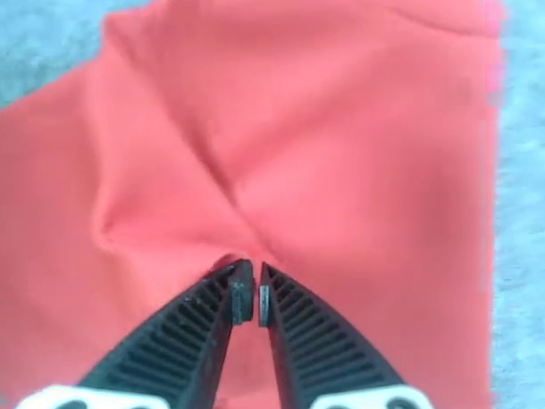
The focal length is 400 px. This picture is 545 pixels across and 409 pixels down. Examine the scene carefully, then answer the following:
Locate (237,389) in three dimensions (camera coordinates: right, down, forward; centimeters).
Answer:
(-1.4, 7.2, 15.7)

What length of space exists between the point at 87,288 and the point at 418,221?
13.1 centimetres

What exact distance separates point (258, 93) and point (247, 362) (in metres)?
0.10

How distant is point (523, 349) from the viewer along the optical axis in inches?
7.41

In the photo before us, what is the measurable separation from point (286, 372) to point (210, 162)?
0.08m

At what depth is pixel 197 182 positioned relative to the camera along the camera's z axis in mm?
138

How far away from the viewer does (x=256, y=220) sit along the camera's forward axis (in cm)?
14.4

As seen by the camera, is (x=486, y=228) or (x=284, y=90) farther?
(x=486, y=228)

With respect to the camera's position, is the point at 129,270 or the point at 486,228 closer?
the point at 129,270

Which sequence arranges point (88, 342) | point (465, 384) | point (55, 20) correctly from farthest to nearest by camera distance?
1. point (465, 384)
2. point (88, 342)
3. point (55, 20)

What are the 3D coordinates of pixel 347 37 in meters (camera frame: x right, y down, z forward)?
(0.026, -0.059, 0.142)

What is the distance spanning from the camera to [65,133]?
0.455 ft

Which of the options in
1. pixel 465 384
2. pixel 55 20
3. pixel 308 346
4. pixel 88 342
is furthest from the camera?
pixel 465 384

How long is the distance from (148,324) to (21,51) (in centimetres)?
9.9

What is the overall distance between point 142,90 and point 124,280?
0.07 m

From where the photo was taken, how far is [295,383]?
83mm

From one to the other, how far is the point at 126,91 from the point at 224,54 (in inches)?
1.39

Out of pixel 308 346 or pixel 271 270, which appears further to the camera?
pixel 271 270

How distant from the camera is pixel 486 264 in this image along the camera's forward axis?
17.4 centimetres

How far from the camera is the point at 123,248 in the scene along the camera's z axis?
13.9cm

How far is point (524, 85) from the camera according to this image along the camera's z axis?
156 mm

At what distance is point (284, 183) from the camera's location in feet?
0.48

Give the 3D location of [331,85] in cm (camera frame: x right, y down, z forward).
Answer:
(2.1, -4.3, 14.4)
